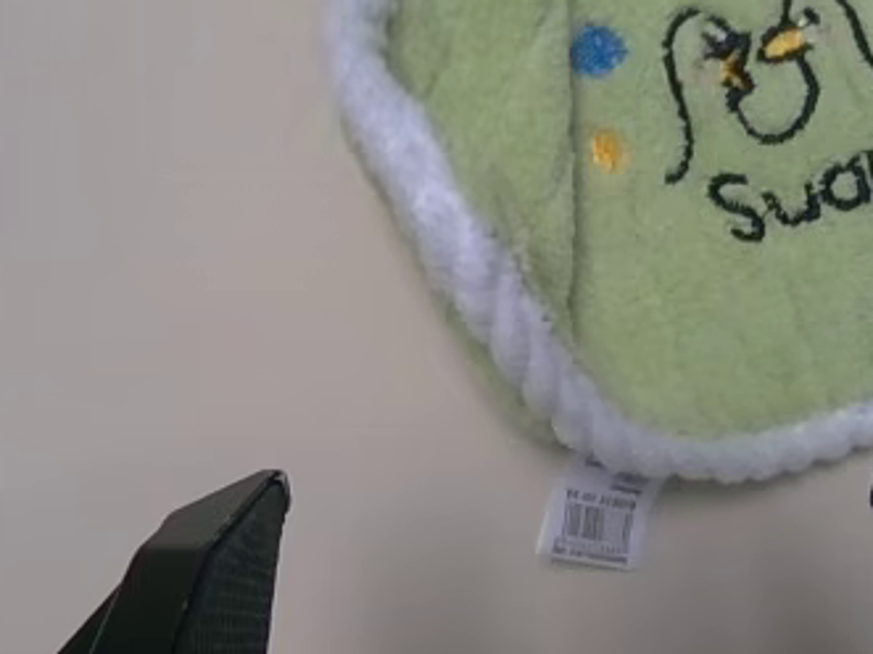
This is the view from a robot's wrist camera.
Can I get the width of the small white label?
2 cm.
